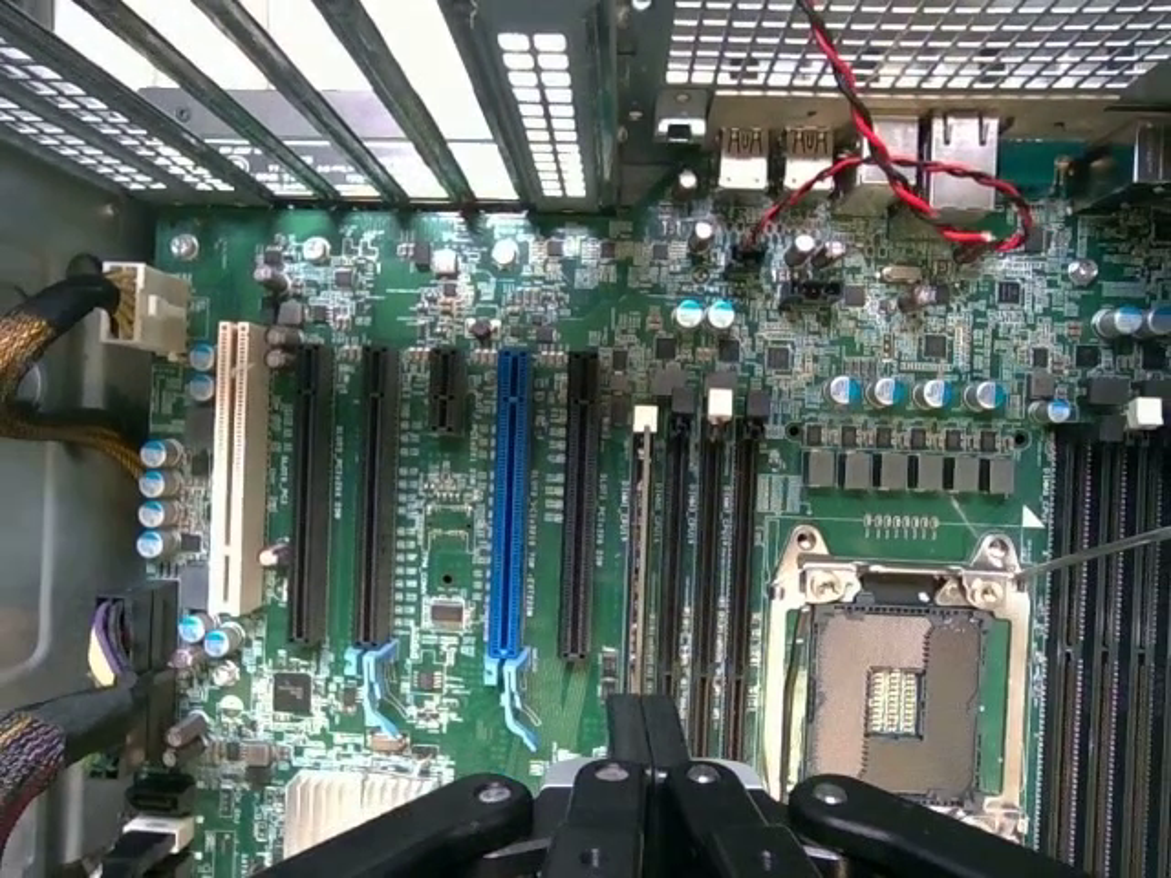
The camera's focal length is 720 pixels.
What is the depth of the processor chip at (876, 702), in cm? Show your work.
Actual span ≈ 5.0 cm
Endpoints: (808, 698), (978, 708)
Apparent span = √((978 - 808)² + (708 - 698)²) = 170 px
Distance from the camera = focal length · actual span / apparent span = 720 · 5.0 / 170 = 21.2 cm
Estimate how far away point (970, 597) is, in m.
0.208
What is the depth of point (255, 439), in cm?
21.3
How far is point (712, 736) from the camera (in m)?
0.214
